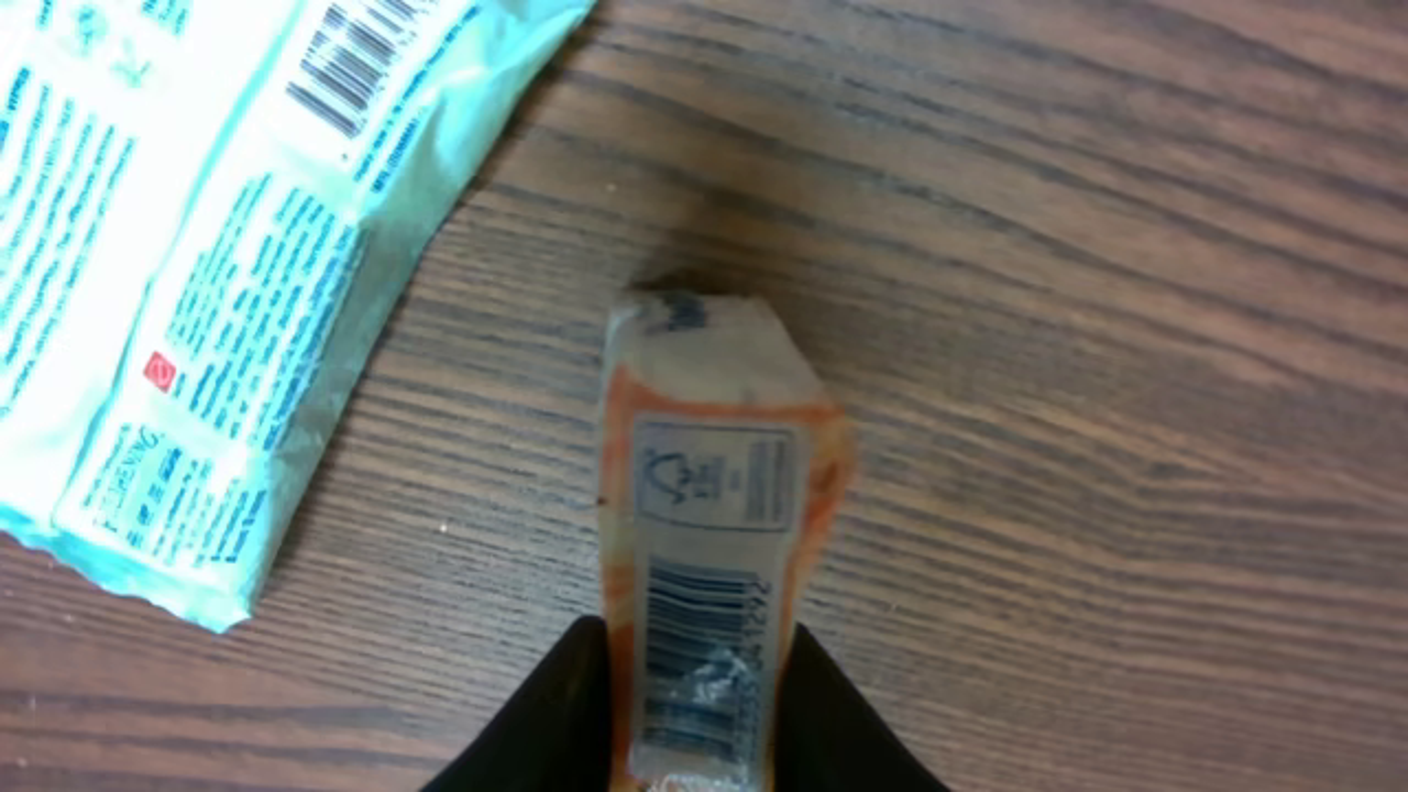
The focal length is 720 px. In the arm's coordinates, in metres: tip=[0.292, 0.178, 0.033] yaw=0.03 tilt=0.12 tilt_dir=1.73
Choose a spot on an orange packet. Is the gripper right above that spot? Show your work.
Orange packet: at (727, 430)
Going straight down, the gripper lands at: (696, 654)
Error right in the picture ≈ 0.004 m
Error up in the picture ≈ 0.037 m
Picture right, in the arm's axes = (cos(yaw), sin(yaw)) = (cos(0.03), sin(0.03)) = (1.000, 0.030)
Picture up, in the arm's axes = (-sin(yaw), cos(yaw)) = (-0.030, 1.000)
Move = error right × picture right + error up × picture up = 0.004 × (1.000, 0.030) + 0.037 × (-0.030, 1.000) = (0.003, 0.037) m
New position = tip + move = (0.292, 0.178) + (0.003, 0.037) = (0.295, 0.215) m
Distance to move = √(0.003² + 0.037²) = 0.037 m
Lined up (within 0.02 m)? 0.037 ≥ 0.02, so no
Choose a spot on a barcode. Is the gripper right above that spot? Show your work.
Barcode: at (707, 606)
Going straight down, the gripper lands at: (696, 654)
Error right in the picture ≈ 0.002 m
Error up in the picture ≈ 0.017 m
Picture right, in the arm's axes = (cos(yaw), sin(yaw)) = (cos(0.03), sin(0.03)) = (1.000, 0.030)
Picture up, in the arm's axes = (-sin(yaw), cos(yaw)) = (-0.030, 1.000)
Move = error right × picture right + error up × picture up = 0.002 × (1.000, 0.030) + 0.017 × (-0.030, 1.000) = (0.001, 0.017) m
New position = tip + move = (0.292, 0.178) + (0.001, 0.017) = (0.293, 0.195) m
Distance to move = √(0.001² + 0.017²) = 0.017 m
Lined up (within 0.02 m)? 0.017 < 0.02, so yes
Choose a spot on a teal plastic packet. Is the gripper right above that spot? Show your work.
Teal plastic packet: at (247, 139)
Going straight down, the gripper lands at: (696, 654)
Error right in the picture ≈ -0.062 m
Error up in the picture ≈ 0.066 m
Picture right, in the arm's axes = (cos(yaw), sin(yaw)) = (cos(0.03), sin(0.03)) = (1.000, 0.030)
Picture up, in the arm's axes = (-sin(yaw), cos(yaw)) = (-0.030, 1.000)
Move = error right × picture right + error up × picture up = -0.062 × (1.000, 0.030) + 0.066 × (-0.030, 1.000) = (-0.064, 0.064) m
New position = tip + move = (0.292, 0.178) + (-0.064, 0.064) = (0.228, 0.242) m
Distance to move = √((-0.064)² + 0.064²) = 0.091 m
Lined up (within 0.02 m)? 0.091 ≥ 0.02, so no
